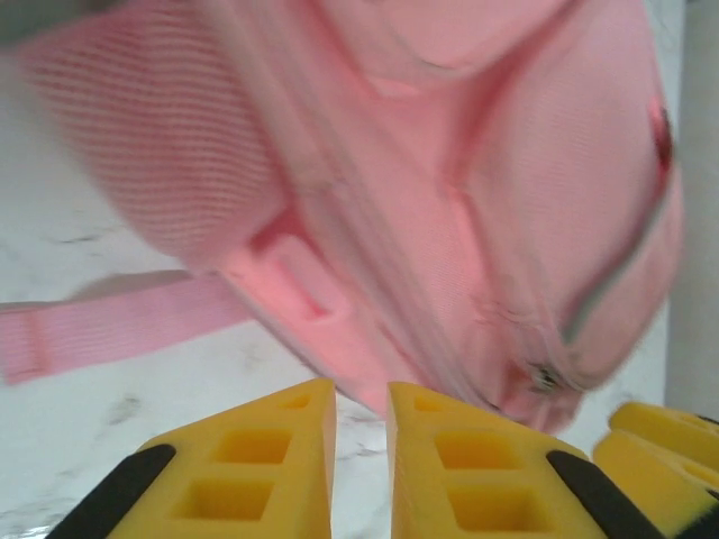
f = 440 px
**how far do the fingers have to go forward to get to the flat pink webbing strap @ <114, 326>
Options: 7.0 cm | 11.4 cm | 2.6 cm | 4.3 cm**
7.0 cm

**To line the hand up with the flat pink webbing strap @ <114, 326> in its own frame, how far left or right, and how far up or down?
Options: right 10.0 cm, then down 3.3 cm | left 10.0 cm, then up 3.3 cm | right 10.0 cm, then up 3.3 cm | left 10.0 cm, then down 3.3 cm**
left 10.0 cm, then down 3.3 cm

